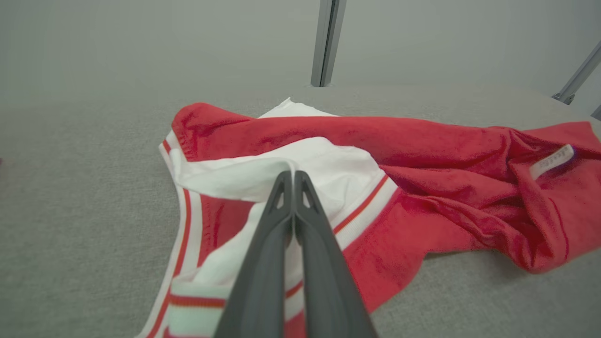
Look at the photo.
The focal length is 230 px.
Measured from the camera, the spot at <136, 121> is 25.6cm away.
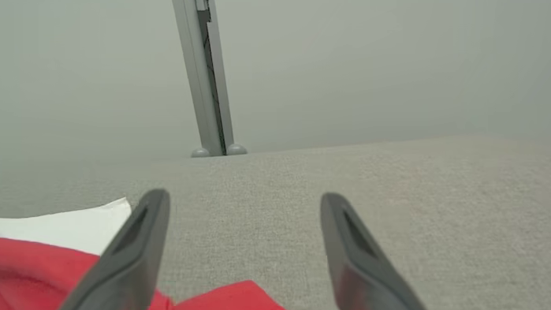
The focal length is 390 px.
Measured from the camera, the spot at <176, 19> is 63.6cm away.
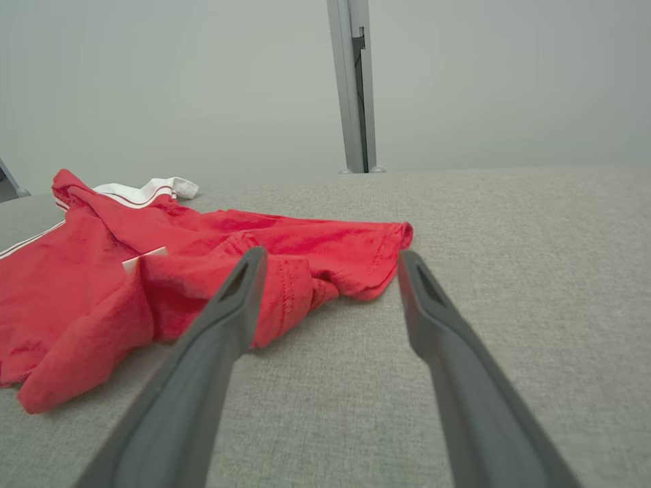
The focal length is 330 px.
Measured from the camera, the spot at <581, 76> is 51.5cm away.
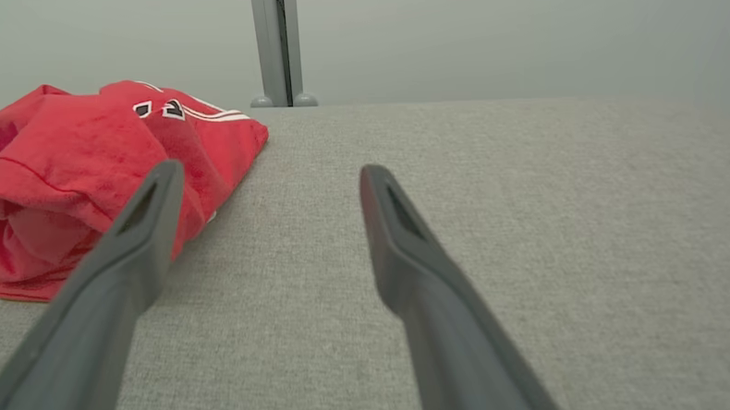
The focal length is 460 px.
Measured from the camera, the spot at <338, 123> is 38.3cm away.
